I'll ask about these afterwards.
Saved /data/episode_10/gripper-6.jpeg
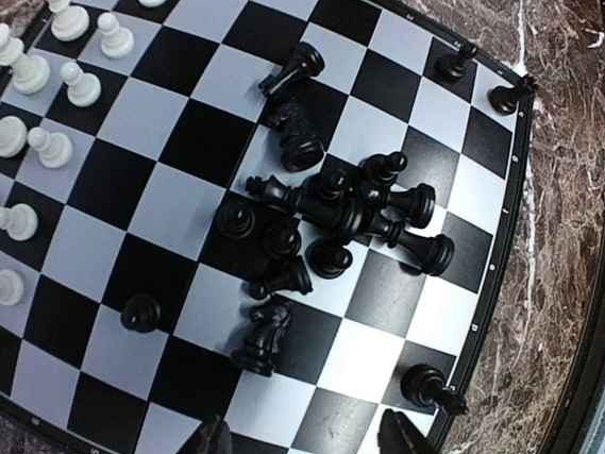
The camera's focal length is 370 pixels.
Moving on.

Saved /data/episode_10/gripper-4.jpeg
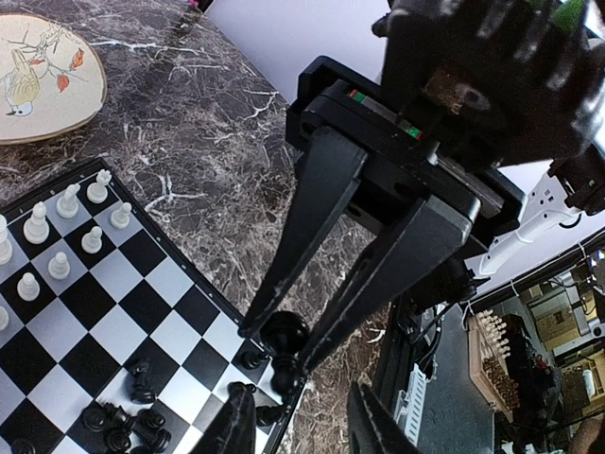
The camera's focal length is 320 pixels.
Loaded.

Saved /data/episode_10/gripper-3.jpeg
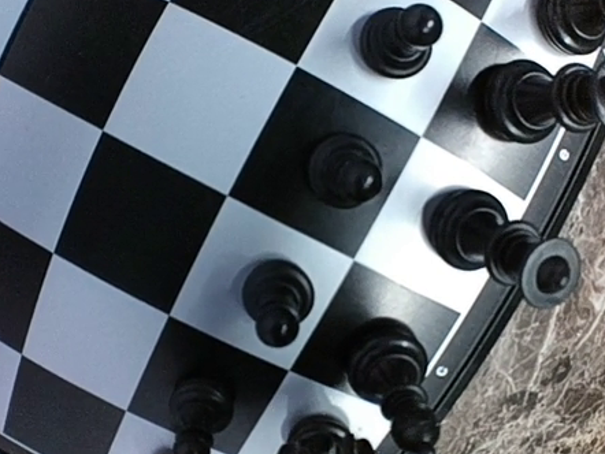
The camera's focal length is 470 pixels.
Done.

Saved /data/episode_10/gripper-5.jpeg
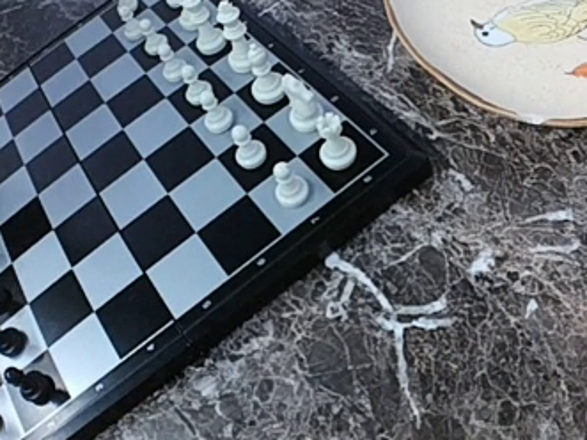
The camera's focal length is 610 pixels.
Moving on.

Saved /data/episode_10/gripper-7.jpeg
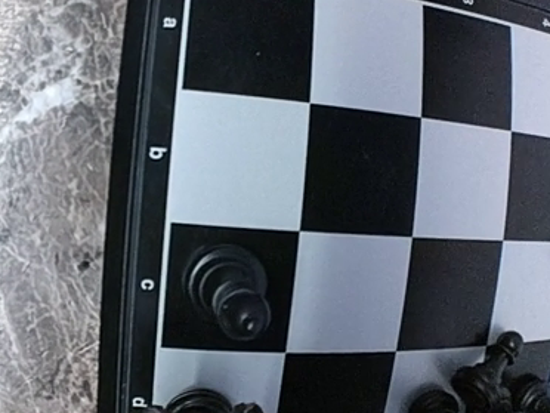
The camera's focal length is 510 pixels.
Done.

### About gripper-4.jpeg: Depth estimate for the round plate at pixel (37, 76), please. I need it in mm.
231 millimetres

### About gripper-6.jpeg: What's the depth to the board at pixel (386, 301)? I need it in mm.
154 millimetres

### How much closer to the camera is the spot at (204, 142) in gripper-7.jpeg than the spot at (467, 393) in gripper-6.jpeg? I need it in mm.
57 millimetres

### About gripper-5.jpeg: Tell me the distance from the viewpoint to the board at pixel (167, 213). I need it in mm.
307 millimetres

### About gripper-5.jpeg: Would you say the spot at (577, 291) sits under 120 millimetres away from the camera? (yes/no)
no

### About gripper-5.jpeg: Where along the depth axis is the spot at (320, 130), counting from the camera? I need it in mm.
278 millimetres

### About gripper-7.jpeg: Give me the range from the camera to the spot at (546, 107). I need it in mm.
141 millimetres

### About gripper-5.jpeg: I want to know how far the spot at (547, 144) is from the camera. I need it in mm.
288 millimetres

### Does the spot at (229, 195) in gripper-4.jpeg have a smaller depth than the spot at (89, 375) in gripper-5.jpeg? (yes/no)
no

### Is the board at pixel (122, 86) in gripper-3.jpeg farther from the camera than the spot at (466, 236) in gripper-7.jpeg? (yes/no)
no

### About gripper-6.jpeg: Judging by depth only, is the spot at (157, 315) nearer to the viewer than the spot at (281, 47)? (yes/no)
yes

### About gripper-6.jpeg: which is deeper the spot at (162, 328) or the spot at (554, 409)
the spot at (554, 409)

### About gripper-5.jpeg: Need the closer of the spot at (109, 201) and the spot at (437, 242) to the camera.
the spot at (437, 242)

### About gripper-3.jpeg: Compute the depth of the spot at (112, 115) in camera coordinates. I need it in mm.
95 millimetres

